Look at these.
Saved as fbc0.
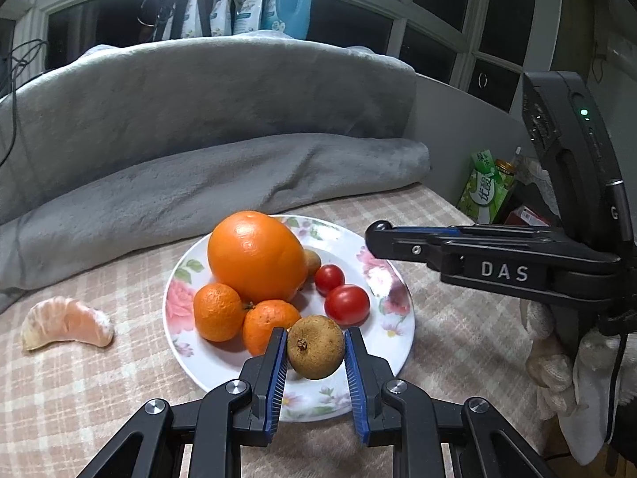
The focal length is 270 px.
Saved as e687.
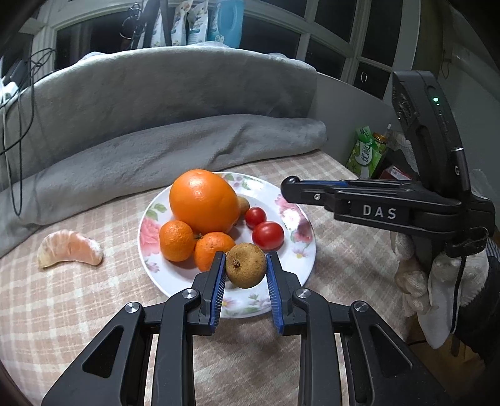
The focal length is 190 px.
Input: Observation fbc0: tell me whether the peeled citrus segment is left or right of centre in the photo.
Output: left
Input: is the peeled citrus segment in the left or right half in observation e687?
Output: left
